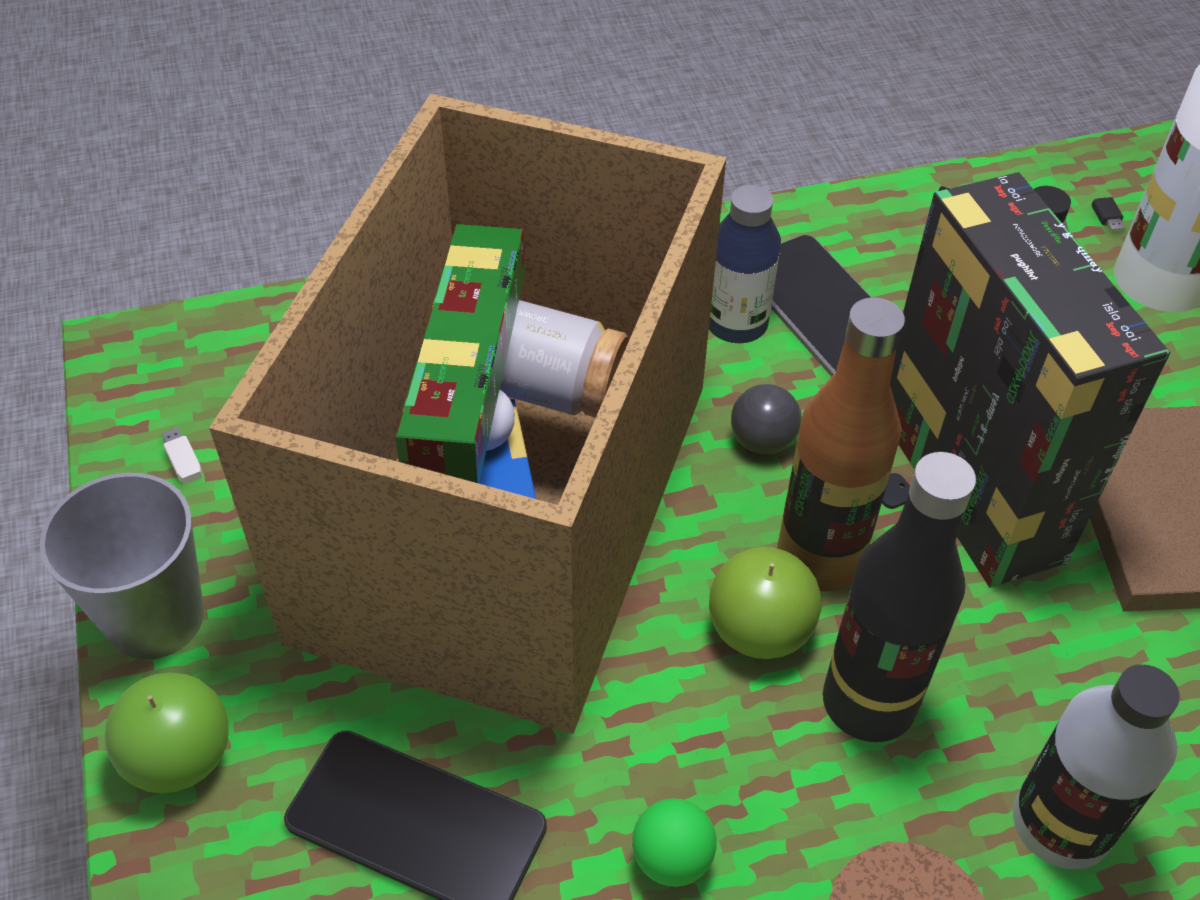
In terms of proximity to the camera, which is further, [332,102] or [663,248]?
[332,102]

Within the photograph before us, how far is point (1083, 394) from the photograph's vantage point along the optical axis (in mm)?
770

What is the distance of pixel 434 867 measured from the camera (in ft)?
2.580

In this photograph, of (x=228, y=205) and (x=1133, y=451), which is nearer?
(x=1133, y=451)

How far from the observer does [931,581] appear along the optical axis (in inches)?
28.55

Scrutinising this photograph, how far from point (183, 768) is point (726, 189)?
5.173ft

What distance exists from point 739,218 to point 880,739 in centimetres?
37.5

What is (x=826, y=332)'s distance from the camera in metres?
1.056

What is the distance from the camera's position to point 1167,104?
232.5 cm

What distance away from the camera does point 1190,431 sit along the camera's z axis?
0.979m

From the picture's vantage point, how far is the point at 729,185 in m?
2.183

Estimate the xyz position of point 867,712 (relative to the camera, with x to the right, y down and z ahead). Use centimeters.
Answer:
(16.1, 15.8, 82.2)

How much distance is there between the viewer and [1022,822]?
802mm

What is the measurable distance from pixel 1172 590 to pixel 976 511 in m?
0.135

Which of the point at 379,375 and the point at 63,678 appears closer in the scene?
the point at 379,375

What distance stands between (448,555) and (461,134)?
0.310 metres

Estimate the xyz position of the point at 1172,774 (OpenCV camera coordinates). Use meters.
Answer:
(0.350, 0.198, 0.836)
